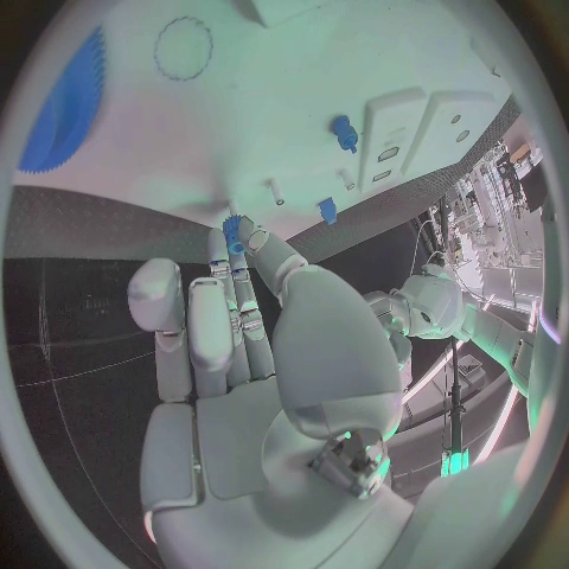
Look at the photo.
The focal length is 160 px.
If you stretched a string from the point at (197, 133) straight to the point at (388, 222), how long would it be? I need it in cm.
52.8
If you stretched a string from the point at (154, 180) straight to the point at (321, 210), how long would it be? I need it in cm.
18.0
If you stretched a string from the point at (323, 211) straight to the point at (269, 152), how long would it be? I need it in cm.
11.1
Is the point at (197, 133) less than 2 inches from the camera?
No.
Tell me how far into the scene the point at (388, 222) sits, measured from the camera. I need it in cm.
41.6
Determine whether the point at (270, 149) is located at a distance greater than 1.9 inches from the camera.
Yes.
